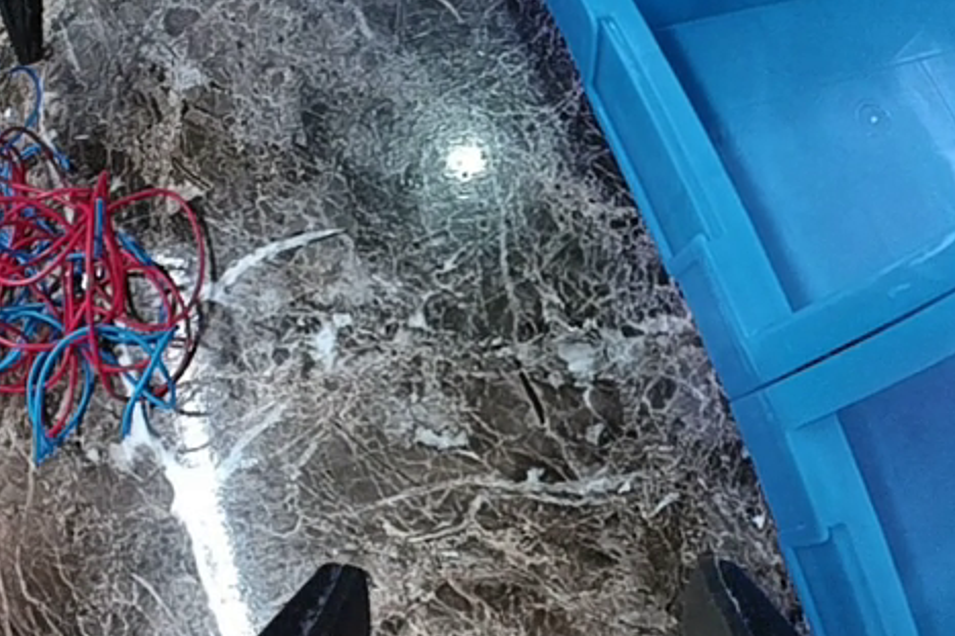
Aiming the tool tip at the blue three-compartment bin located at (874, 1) without moving forward requires 15.4 centimeters right and 6.7 centimeters up.
Along the tool axis, the blue three-compartment bin sits beyond the tool tip by 23.0 centimeters.
